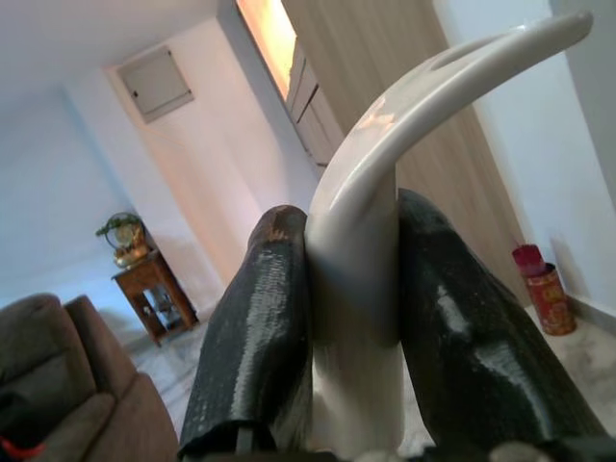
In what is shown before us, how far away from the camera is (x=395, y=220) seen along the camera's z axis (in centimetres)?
7.3

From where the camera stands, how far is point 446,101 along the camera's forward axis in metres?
0.06

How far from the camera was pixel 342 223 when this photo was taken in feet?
0.23

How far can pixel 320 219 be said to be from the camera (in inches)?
2.86

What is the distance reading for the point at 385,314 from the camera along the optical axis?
7.9 centimetres

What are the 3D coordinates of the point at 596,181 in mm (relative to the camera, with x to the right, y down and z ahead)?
(704, -103, 955)

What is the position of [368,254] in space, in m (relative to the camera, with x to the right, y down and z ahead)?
(0.011, 0.006, 0.072)

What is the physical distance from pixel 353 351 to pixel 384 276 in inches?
0.76

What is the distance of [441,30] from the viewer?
124.2cm

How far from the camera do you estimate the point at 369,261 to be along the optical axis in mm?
73

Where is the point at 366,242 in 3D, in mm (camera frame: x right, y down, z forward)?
(10, 3, 71)

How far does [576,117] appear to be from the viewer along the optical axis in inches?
36.51

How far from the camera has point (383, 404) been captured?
0.09 metres

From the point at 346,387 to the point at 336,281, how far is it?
2.7cm

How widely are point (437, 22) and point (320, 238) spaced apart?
54.73 inches

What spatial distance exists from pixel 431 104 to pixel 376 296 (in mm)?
37
